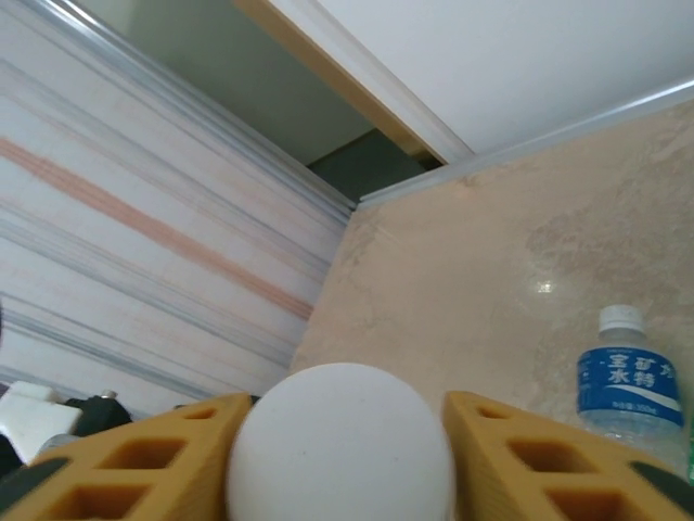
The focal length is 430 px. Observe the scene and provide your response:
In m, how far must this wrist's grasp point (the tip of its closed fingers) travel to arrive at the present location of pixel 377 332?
0.56

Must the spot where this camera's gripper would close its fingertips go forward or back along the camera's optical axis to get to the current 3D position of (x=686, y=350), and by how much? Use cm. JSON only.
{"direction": "forward", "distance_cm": 23.7}

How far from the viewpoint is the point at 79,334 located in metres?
0.68

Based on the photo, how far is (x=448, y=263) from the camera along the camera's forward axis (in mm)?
601

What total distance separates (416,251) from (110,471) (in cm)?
63.3

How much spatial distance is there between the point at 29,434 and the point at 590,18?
0.65 meters

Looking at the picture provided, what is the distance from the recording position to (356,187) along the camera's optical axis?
2.97 m

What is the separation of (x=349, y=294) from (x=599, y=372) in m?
0.49

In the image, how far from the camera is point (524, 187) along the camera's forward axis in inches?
22.00

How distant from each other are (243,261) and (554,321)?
1.931ft

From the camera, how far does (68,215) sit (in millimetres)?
689

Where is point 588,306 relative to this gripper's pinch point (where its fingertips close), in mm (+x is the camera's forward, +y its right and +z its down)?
(316, 235, 13)

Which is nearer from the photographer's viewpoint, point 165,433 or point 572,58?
point 165,433

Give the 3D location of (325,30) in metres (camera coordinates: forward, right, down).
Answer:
(0.655, -0.029, -0.350)

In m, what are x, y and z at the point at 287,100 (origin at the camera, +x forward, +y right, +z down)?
(3.198, -0.424, -1.181)

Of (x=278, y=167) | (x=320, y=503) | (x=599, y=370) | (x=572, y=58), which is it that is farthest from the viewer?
(x=278, y=167)

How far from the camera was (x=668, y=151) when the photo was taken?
0.42 meters

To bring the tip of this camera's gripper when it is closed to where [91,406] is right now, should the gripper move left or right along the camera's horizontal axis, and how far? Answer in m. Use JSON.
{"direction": "left", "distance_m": 0.135}

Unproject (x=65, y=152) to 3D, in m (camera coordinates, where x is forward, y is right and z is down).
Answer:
(0.694, -0.457, -0.173)

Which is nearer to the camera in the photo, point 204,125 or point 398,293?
point 398,293

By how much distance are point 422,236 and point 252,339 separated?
1.291 ft

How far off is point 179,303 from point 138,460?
74.7 cm

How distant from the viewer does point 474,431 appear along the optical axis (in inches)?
2.90

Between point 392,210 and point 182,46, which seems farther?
point 182,46

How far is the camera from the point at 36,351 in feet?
2.12

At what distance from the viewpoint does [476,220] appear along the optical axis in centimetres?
59.9

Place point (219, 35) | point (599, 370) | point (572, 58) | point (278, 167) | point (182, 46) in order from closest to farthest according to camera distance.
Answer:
point (599, 370) → point (572, 58) → point (278, 167) → point (219, 35) → point (182, 46)
